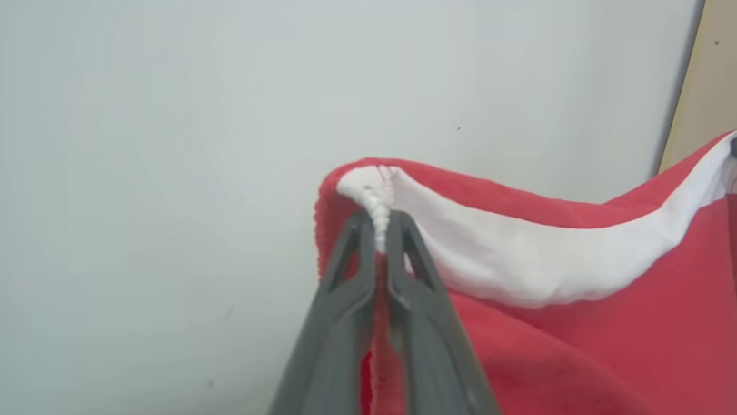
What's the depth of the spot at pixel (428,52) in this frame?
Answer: It's about 24.2 in away.
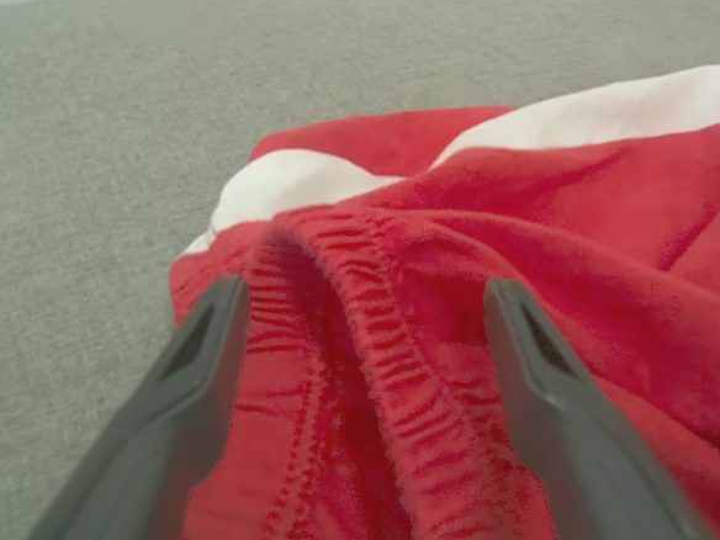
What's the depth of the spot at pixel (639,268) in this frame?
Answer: It's about 4.5 in away.
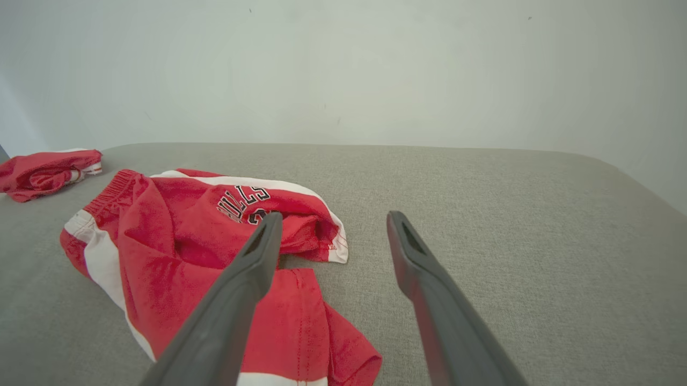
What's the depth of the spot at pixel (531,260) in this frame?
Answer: It's about 8.9 in away.
